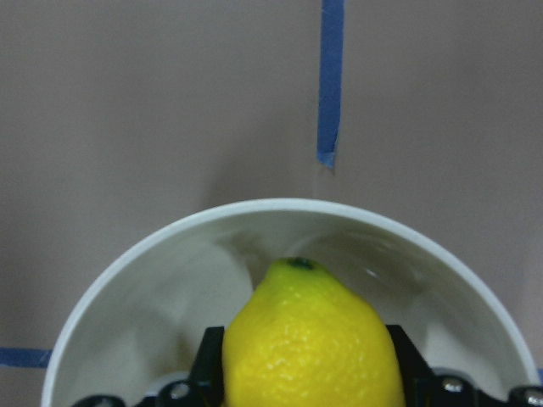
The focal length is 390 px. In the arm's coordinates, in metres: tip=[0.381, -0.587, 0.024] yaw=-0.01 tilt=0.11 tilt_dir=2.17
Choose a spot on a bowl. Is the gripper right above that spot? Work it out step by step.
Bowl: at (137, 326)
Going straight down, the gripper lands at: (302, 345)
Error right in the picture ≈ -0.063 m
Error up in the picture ≈ 0.011 m
Picture right, in the arm's axes = (cos(yaw), sin(yaw)) = (cos(-0.01), sin(-0.01)) = (1.000, -0.010)
Picture up, in the arm's axes = (-sin(yaw), cos(yaw)) = (0.010, 1.000)
Move = error right × picture right + error up × picture up = -0.063 × (1.000, -0.010) + 0.011 × (0.010, 1.000) = (-0.063, 0.012) m
Target = tip + move = (0.381, -0.587) + (-0.063, 0.012) = (0.318, -0.575) m
Distance to move = √((-0.063)² + 0.012²) = 0.064 m
Lined up (within 0.02 m)? 0.064 ≥ 0.02, so no
